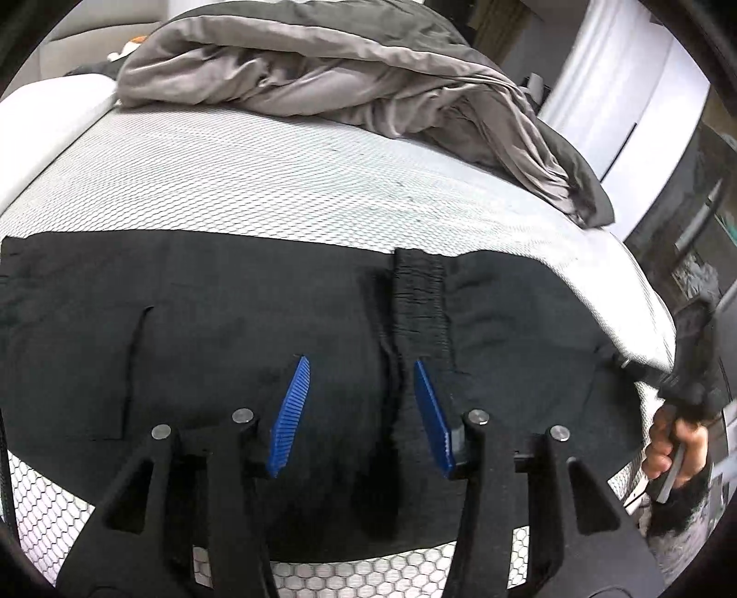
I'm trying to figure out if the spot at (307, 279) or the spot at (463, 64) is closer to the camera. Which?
the spot at (307, 279)
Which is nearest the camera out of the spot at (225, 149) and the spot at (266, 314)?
the spot at (266, 314)
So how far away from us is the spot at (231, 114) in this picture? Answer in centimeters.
44.5 cm
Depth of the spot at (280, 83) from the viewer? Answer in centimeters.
42.6 cm
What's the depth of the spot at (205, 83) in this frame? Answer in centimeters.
38.3 cm
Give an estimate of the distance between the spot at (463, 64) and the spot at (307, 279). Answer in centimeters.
56.8 cm
